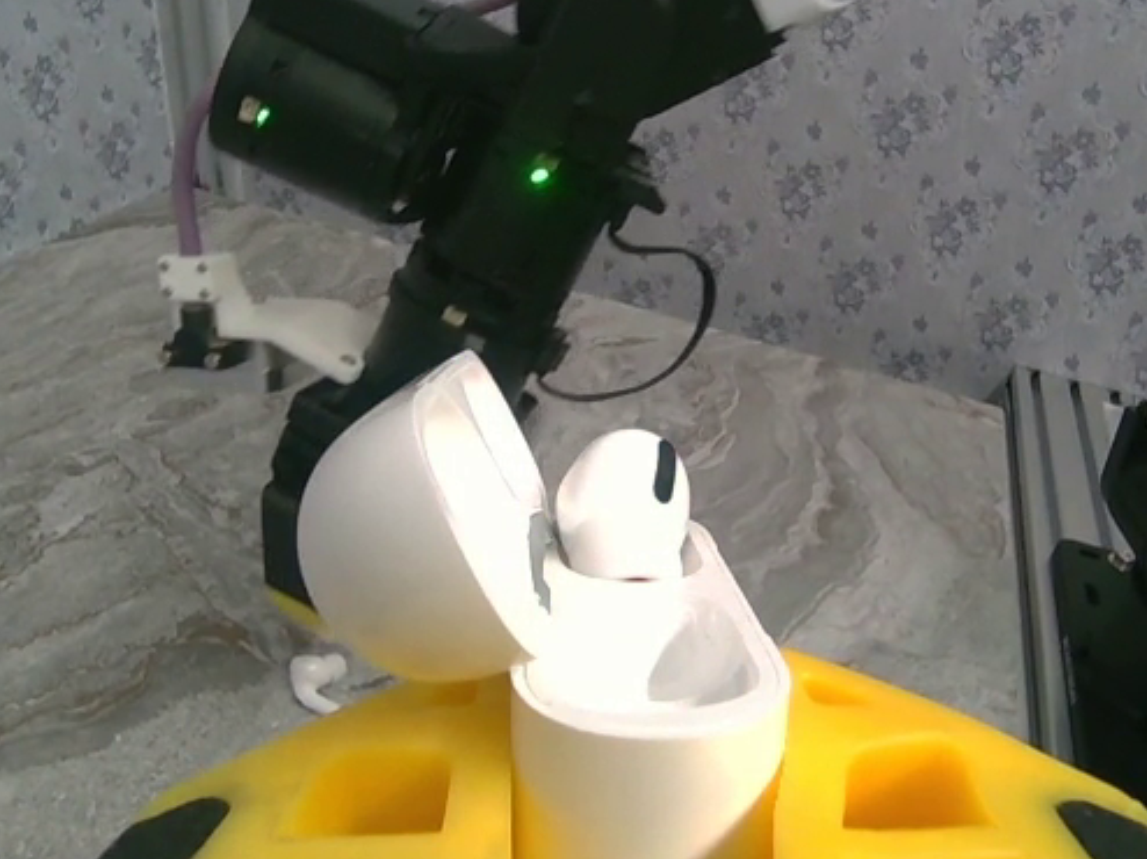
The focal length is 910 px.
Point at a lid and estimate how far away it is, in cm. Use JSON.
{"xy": [423, 528], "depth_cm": 5.9}
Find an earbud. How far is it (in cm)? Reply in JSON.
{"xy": [625, 493], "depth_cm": 9.5}
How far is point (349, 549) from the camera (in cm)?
6.2
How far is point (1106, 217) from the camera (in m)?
0.641
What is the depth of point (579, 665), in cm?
7.1
